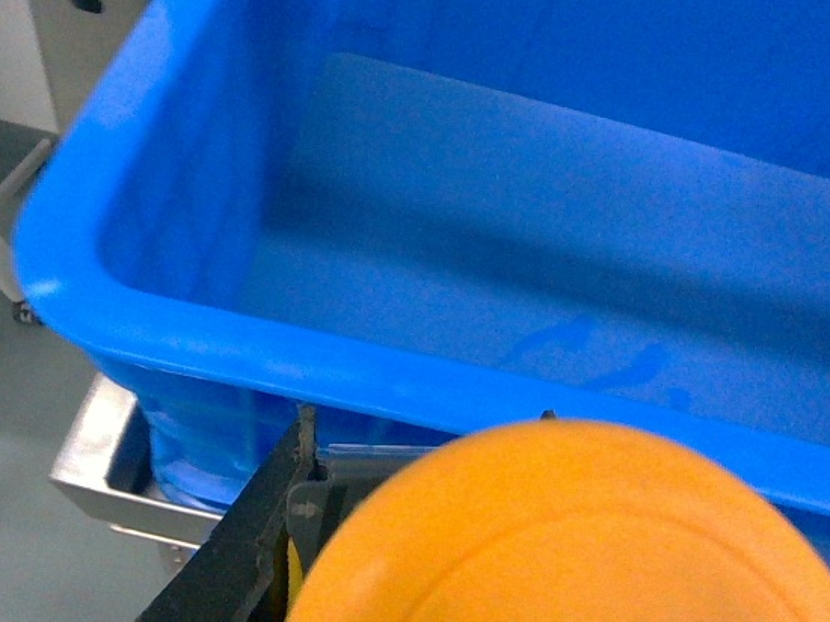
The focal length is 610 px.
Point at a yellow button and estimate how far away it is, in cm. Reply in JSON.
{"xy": [572, 542], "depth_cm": 5.7}
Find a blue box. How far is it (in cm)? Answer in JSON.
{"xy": [375, 378], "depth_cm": 12.4}
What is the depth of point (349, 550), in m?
0.060
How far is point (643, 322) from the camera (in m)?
0.343
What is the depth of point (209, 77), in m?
0.178
